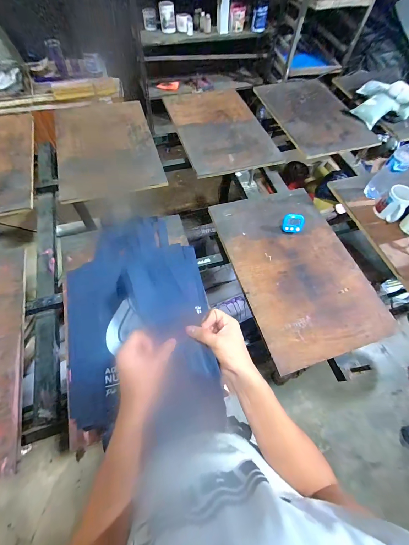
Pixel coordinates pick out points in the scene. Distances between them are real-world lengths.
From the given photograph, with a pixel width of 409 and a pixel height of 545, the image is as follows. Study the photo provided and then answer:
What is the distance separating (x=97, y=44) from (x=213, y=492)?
2.816 metres

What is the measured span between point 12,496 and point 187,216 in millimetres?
2034

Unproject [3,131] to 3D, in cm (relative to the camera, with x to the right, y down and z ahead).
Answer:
(-88.6, -62.2, 105.1)

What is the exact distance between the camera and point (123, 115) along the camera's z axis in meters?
1.173

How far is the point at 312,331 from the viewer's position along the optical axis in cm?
68.8

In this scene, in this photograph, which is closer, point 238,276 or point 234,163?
point 238,276

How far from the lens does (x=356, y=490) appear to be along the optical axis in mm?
1278

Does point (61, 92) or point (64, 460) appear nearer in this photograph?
point (64, 460)

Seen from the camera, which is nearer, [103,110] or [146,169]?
[146,169]

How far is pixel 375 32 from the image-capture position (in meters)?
1.761

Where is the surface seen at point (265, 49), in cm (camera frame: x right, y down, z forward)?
(50.8, -187.6, 200.3)

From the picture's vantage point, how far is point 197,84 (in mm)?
2209

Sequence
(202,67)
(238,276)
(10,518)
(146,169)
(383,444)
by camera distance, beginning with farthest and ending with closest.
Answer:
1. (202,67)
2. (383,444)
3. (10,518)
4. (146,169)
5. (238,276)

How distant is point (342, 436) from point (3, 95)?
10.271 ft

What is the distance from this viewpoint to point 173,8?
1.796 metres

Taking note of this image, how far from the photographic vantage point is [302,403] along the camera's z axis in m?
1.431

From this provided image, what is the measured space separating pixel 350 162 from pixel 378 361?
4.161ft

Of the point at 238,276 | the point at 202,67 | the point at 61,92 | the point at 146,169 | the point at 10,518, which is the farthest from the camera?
the point at 202,67

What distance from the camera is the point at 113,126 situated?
112.5 centimetres

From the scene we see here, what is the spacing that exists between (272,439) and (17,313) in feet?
2.377

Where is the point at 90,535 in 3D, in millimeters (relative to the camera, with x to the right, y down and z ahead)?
(-141, 325, 295)

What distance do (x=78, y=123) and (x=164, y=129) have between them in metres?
1.381

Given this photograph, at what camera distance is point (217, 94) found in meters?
1.289
